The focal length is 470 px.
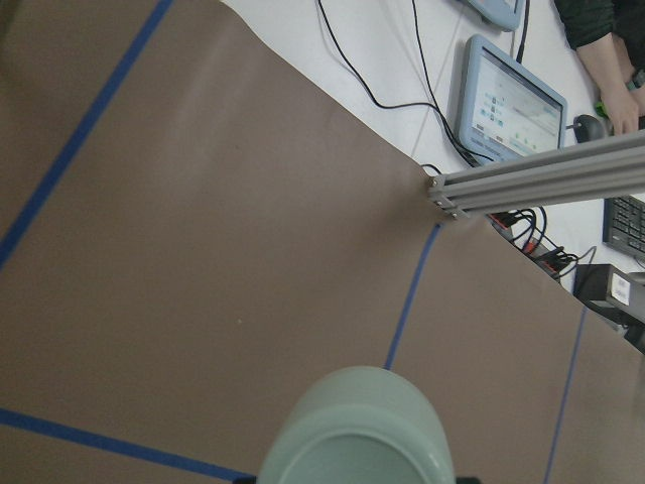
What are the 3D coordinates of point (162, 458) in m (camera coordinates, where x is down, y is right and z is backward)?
(0.184, -0.137, -0.400)

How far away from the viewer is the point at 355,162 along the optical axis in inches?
21.17

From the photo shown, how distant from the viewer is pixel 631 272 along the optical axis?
1.134 metres

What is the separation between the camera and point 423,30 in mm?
773

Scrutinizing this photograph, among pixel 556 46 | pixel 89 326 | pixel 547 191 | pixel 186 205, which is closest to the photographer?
pixel 89 326

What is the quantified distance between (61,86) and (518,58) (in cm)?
83.3

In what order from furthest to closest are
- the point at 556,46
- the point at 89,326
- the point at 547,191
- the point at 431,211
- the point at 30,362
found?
the point at 556,46
the point at 431,211
the point at 547,191
the point at 89,326
the point at 30,362

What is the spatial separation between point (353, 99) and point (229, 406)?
1.493 feet

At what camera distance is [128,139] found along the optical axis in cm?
39.8

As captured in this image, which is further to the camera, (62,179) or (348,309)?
(348,309)

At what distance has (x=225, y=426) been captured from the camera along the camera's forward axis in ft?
1.422

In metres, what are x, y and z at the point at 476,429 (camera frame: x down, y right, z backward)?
(0.252, 0.209, -0.636)

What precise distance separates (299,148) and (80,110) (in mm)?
209

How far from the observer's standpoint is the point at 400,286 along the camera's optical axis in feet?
1.862

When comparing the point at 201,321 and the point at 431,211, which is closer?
the point at 201,321

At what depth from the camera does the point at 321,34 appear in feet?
2.147

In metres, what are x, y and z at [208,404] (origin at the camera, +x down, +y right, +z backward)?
(0.146, -0.104, -0.425)

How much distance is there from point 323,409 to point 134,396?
0.307 meters

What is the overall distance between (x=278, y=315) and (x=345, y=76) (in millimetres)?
380

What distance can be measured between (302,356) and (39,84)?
0.336m

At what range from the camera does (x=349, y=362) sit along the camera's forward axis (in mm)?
519

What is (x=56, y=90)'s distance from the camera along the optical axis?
1.213 feet

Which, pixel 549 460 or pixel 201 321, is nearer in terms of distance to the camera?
pixel 201 321
